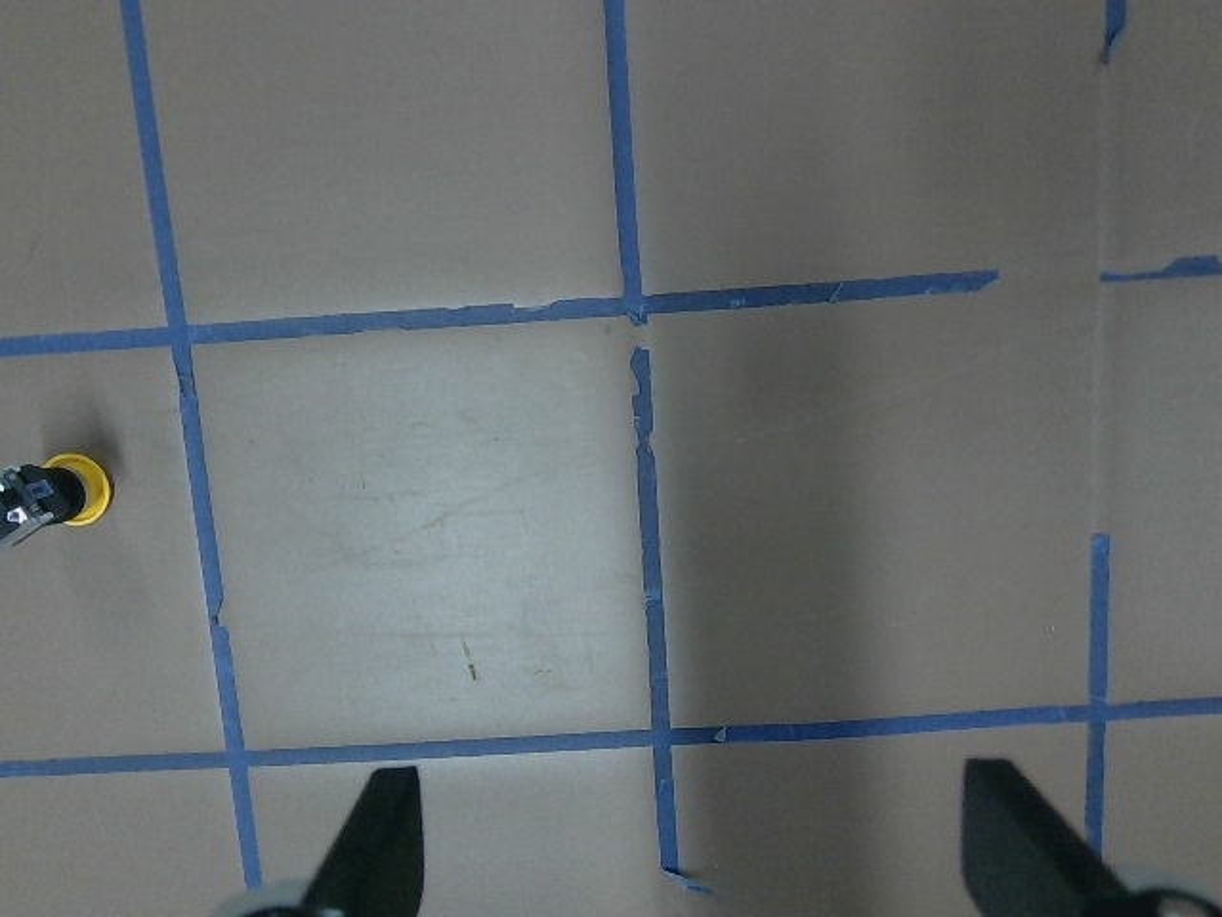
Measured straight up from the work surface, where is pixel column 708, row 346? ~0.0cm
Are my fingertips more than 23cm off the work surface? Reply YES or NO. YES
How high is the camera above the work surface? ~46.6cm
